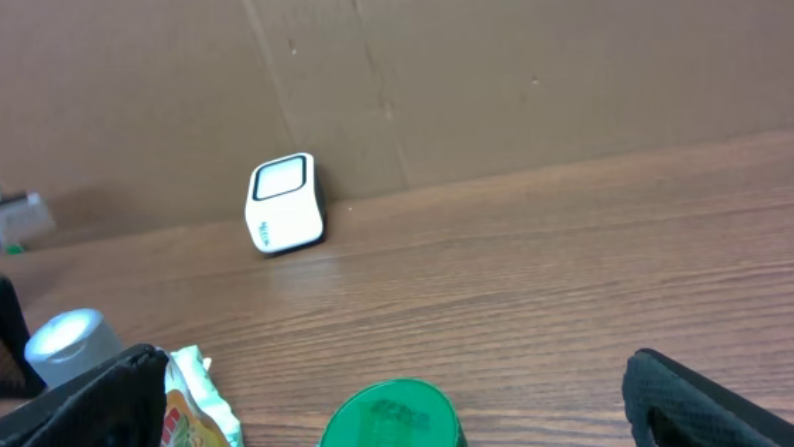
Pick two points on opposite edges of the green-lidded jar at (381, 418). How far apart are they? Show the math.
Real size ≈ 6.2 cm
Edge pixels: (331, 418), (458, 418)
Size in pixels = 458 - 331 = 127 px
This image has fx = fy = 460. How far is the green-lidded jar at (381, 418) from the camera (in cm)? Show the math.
Depth = focal length × real size / size in pixels = 460 × 6.2 / 127 = 22.5 cm
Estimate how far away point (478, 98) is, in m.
0.585
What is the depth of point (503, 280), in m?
0.415
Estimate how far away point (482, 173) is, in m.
0.632
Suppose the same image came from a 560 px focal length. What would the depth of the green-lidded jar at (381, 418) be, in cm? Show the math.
Depth = focal length × real size / size in pixels = 560 × 6.2 / 127 = 27.3 cm
